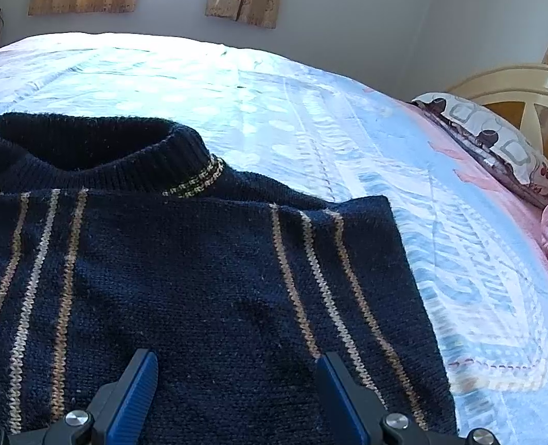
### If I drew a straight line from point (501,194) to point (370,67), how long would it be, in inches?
About 65.4 in

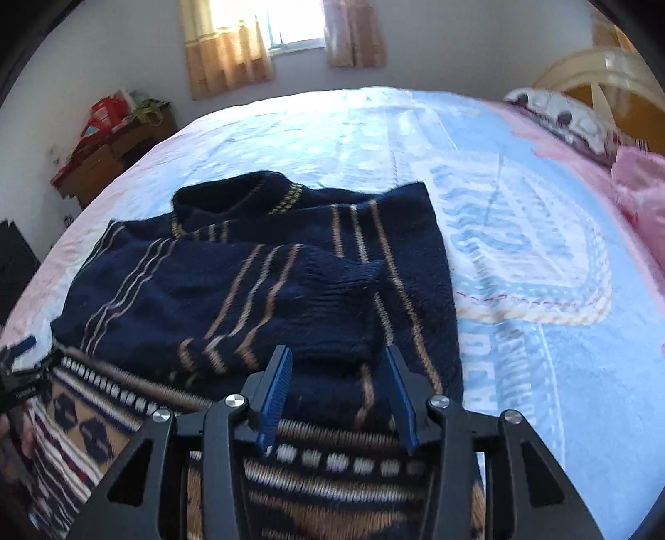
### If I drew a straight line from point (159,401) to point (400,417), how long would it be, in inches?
About 6.3 in

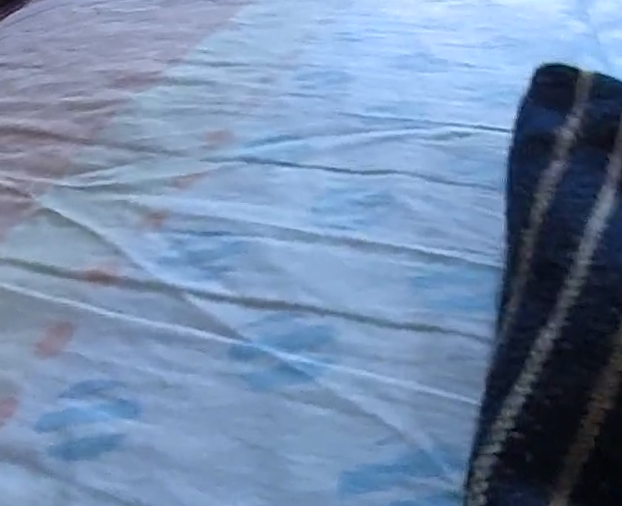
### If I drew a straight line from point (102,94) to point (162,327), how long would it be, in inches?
About 7.6 in

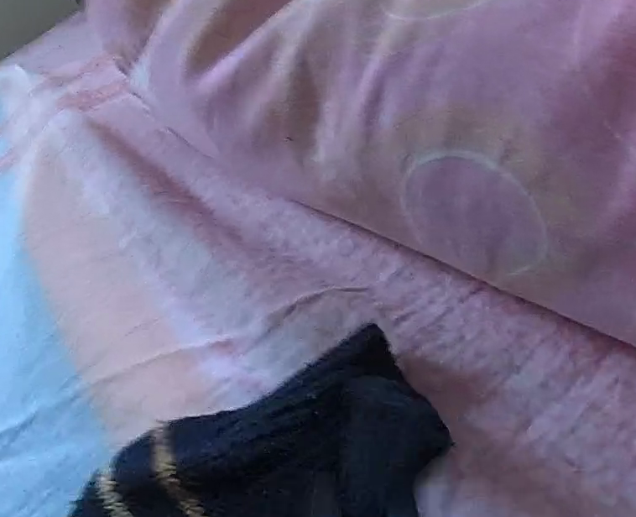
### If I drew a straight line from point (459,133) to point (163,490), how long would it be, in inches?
About 4.5 in

